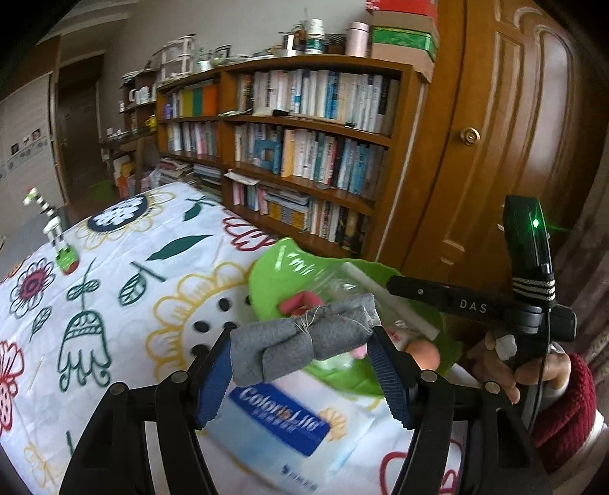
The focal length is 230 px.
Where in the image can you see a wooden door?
[513,152]

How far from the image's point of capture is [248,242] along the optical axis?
35.2 cm

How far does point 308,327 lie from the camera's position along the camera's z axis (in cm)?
12.0

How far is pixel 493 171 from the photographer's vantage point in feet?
1.951

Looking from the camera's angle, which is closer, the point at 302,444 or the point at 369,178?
the point at 302,444

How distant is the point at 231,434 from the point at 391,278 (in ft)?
0.625

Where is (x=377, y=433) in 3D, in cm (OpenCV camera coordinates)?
(6.6, 15.4, 17.3)

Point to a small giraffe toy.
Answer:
[57, 236]

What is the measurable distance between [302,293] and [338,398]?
11.8cm

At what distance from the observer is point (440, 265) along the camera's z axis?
0.920 meters

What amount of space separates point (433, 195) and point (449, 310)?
2.703 ft

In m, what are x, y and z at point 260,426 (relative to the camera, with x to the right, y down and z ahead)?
(-0.031, 0.107, 0.131)

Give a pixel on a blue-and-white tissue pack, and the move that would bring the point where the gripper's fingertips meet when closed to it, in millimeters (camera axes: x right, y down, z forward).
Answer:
[281,423], offset (-16, 70, 4)

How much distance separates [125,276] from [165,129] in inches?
61.96

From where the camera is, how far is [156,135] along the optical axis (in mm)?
1256

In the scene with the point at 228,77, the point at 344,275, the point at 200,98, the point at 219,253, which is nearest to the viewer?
the point at 344,275

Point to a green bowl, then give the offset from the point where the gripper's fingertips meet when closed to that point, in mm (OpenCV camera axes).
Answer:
[274,281], offset (-36, -20, 134)

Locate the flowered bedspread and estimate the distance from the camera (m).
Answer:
(113, 274), 0.260 m

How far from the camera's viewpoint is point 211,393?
0.075 meters

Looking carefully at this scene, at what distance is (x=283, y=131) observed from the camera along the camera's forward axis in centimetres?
83.8

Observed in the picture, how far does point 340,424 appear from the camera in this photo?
0.139 metres

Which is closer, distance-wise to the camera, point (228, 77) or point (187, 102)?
point (228, 77)
